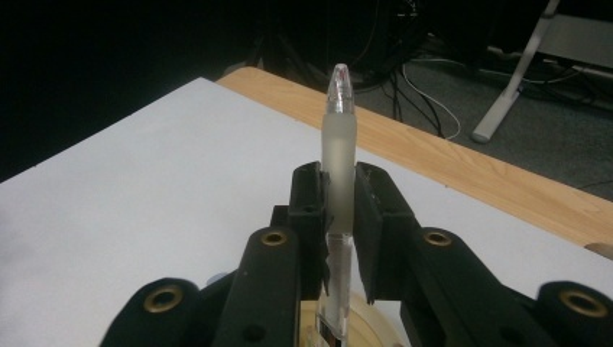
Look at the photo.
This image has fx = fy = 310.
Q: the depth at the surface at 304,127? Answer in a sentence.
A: Looking through the camera, the surface at 304,127 is about 15.8 in away.
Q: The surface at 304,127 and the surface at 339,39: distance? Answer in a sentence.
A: A string stretched from the surface at 304,127 to the surface at 339,39 would measure 47.9 in.
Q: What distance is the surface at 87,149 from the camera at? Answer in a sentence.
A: Along the camera's viewing axis, the surface at 87,149 is 15.4 in out.
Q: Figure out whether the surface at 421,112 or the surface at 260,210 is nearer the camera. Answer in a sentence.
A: Of the surface at 421,112 and the surface at 260,210, the one nearer the lens is the surface at 260,210.
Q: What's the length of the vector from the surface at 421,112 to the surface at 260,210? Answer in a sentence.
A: The estimated distance from the surface at 260,210 to the surface at 421,112 is 53.4 in.
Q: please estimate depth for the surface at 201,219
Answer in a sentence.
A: The distance from the camera to the surface at 201,219 comes out to 12.1 in.
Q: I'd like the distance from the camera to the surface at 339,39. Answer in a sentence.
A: Looking through the camera, the surface at 339,39 is about 57.6 in away.
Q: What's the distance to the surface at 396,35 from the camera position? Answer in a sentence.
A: The camera depth at the surface at 396,35 is 64.1 in.
